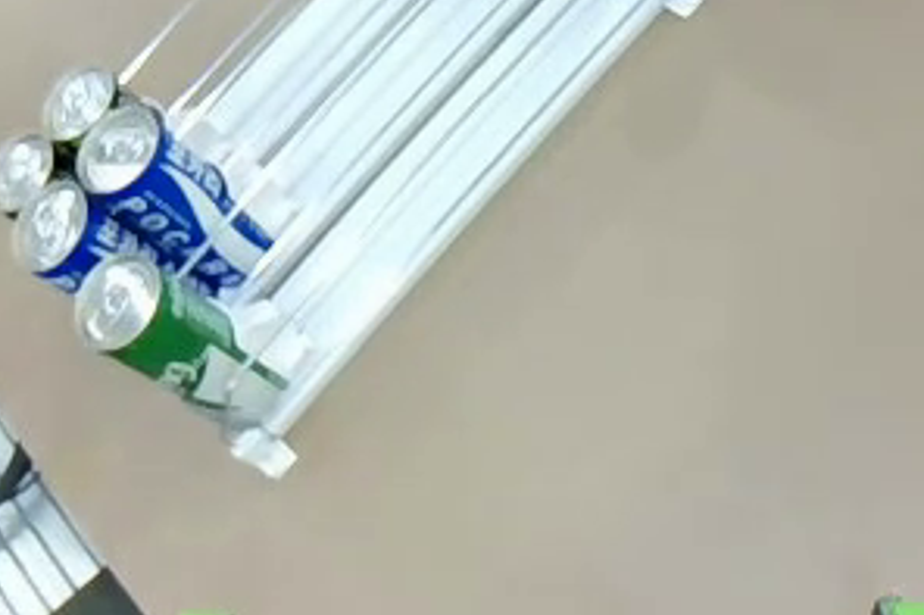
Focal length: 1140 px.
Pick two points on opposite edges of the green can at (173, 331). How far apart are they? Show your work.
Real span: about 4.9 cm
Edges: (149, 376), (195, 291)
Span in pixels = sqrt((195 - 149)^2 + (376 - 291)^2) = 97 px
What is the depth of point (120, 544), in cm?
63.7
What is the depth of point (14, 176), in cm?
60.4
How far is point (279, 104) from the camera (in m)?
0.721
